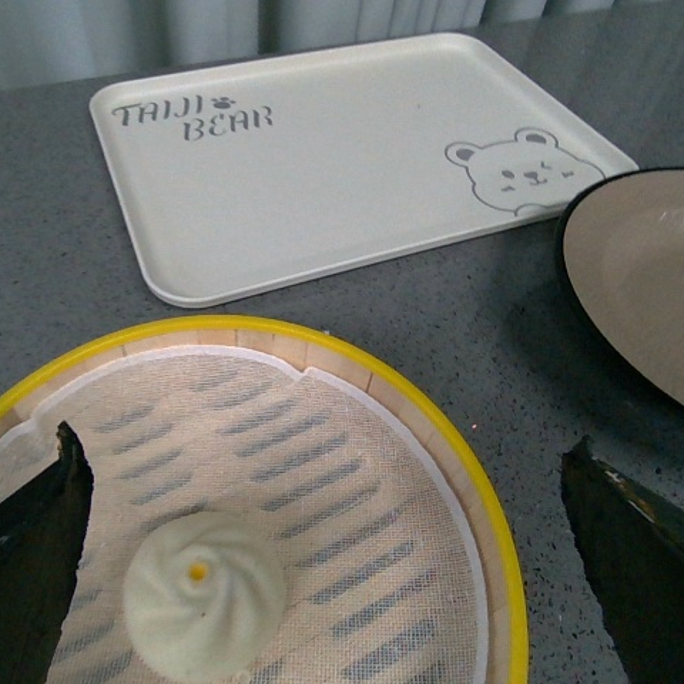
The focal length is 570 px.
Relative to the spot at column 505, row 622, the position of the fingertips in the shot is higher.
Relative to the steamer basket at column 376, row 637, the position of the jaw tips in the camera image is higher.
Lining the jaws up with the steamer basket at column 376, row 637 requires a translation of 3.2 cm to the right and 13.2 cm down.
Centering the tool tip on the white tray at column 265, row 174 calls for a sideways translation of 1.1 cm to the left.
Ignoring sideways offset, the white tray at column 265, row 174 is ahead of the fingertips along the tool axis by 36.6 cm.
